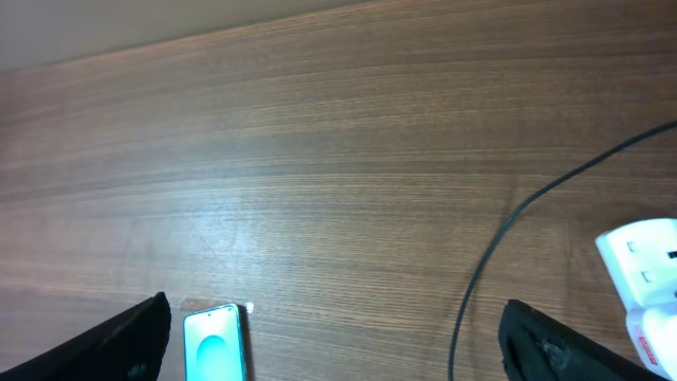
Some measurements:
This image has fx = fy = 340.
**How far left or right of the fingertips is the socket at <646, 277> in inches?**
Right by 8.8 inches

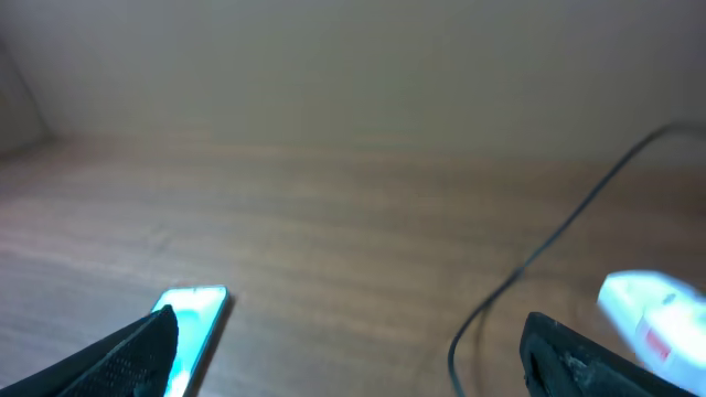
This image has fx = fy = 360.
**How far left or right of the fingertips is the socket at <653, 320> in inches?**
Right by 7.7 inches

